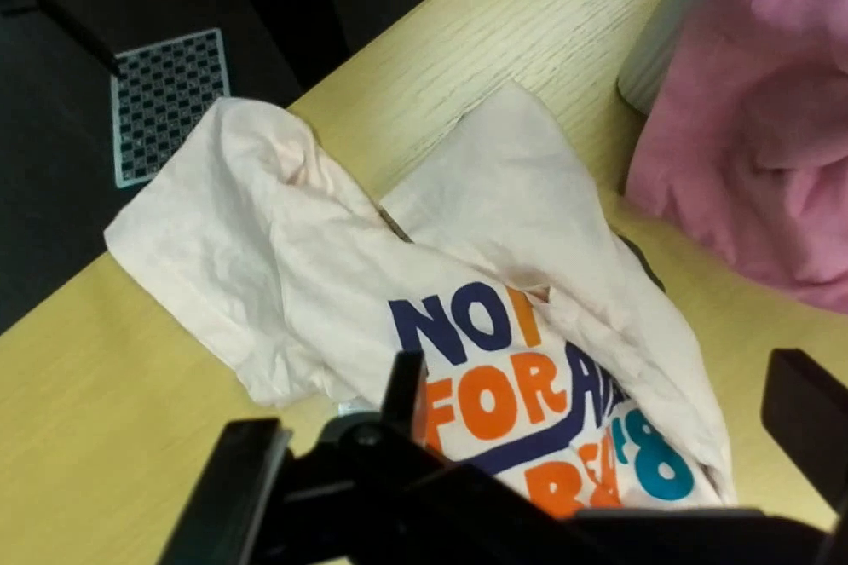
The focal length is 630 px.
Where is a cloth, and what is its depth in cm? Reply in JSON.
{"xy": [255, 241], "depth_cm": 36.4}
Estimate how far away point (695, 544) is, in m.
0.087
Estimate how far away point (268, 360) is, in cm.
37.4
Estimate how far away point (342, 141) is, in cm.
37.9
